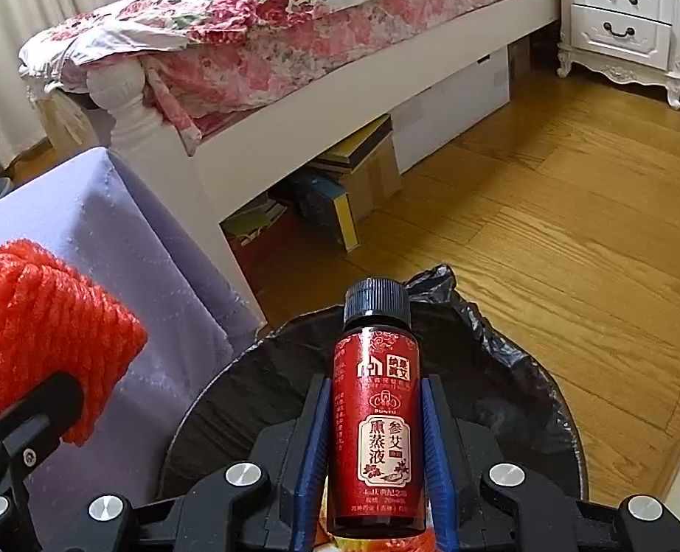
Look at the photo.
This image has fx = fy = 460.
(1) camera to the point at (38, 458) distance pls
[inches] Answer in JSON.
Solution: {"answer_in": 3.9}
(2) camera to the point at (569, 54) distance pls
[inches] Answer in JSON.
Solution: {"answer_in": 58.5}
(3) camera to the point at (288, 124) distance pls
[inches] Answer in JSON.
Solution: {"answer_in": 34.4}
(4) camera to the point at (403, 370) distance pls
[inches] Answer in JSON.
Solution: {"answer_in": 4.3}
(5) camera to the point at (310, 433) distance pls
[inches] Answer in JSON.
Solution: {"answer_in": 3.7}
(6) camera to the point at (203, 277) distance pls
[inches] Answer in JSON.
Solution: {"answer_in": 19.0}
